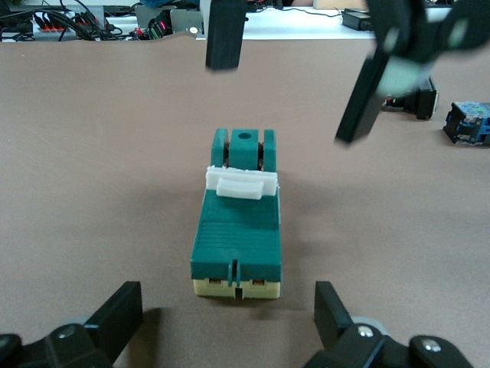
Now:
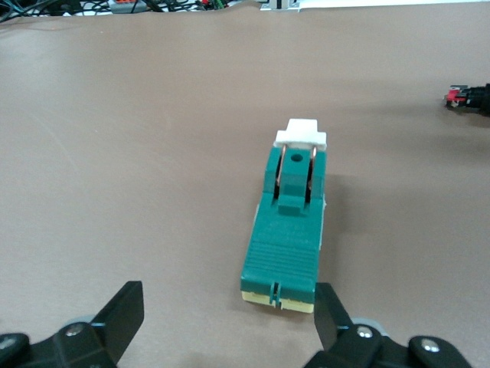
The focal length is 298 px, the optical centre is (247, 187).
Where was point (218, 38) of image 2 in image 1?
[154, 61]
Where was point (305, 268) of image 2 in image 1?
[267, 241]
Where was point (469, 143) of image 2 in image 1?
[402, 133]
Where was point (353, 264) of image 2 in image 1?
[316, 243]
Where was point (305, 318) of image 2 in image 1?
[272, 305]
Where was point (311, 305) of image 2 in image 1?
[278, 285]
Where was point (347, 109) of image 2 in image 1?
[288, 112]
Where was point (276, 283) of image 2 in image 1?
[234, 260]
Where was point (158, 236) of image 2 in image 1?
[85, 239]
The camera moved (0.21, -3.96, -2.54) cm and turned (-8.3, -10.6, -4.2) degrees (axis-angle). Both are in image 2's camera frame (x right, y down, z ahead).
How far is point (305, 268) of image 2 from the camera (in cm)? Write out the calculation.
Match in image 1: (267, 241)
Lens distortion: small
Corrected for the turn = (267, 241) rotated by (8.3, 10.6, 4.2) degrees = (320, 201)
Shift in y = 201 - 268 = -67 px
Pixels from centre = 201 - 187 = 14 px
Depth = (focal length * move down - pixels from centre * move ahead) / shift = (298 * (-3.96) - 14 * (-2.54)) / (-67) = (-1180.08 - (-35.56)) / (-67) = -1144.52 / (-67) = 17.1 cm
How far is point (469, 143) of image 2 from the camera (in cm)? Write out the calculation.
Match in image 1: (402, 133)
Lens distortion: small
Corrected for the turn = (402, 133) rotated by (8.3, 10.6, 4.2) degrees = (495, 92)
Shift in y = 92 - 143 = -51 px
Pixels from centre = 92 - 187 = -95 px
Depth = (focal length * move down - pixels from centre * move ahead) / shift = (298 * (-3.96) - (-95) * (-2.54)) / (-51) = (-1180.08 - 241.3) / (-51) = -1421.38 / (-51) = 27.9 cm
